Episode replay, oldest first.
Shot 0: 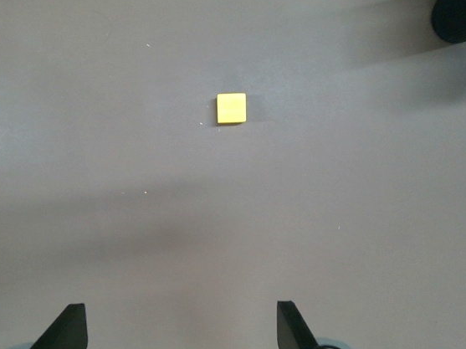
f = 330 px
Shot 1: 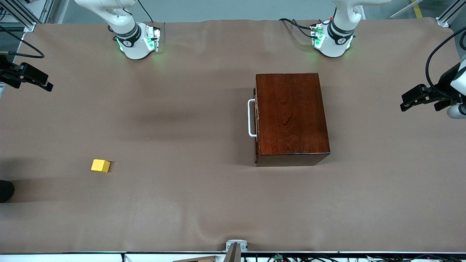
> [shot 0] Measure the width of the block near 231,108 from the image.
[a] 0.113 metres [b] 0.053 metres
b
